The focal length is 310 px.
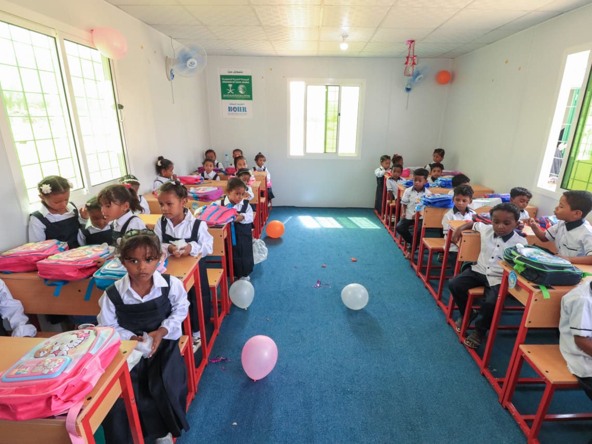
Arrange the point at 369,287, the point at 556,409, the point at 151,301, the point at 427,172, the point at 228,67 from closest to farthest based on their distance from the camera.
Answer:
the point at 151,301 < the point at 556,409 < the point at 369,287 < the point at 427,172 < the point at 228,67

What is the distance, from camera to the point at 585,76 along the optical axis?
2840 mm

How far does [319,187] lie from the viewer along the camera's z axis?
622cm

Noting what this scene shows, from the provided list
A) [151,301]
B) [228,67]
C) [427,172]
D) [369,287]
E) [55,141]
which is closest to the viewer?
[151,301]

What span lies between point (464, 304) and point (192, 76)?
4.97 m

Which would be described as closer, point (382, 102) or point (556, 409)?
point (556, 409)

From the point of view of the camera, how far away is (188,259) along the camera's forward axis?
1962 mm

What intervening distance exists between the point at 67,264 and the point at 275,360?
1335mm

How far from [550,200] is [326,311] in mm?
2539

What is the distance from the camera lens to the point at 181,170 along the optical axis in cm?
469

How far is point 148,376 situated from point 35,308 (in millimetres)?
826

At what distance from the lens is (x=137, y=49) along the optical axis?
3.42 meters

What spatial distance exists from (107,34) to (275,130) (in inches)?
135

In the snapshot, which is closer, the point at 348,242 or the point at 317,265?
the point at 317,265

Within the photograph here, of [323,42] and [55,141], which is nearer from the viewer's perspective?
[55,141]

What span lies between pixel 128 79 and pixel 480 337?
4.03 meters

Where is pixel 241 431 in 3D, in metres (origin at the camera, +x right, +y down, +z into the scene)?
(-0.30, 1.16, 1.75)

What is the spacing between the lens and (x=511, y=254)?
1.91 m

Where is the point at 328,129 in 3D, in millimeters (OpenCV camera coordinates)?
(653, -1856, 6325)

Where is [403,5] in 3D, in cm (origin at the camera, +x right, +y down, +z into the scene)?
(98, -197, 285)

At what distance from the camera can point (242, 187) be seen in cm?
301

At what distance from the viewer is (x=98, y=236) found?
7.71 ft

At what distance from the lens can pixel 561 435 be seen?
1709mm
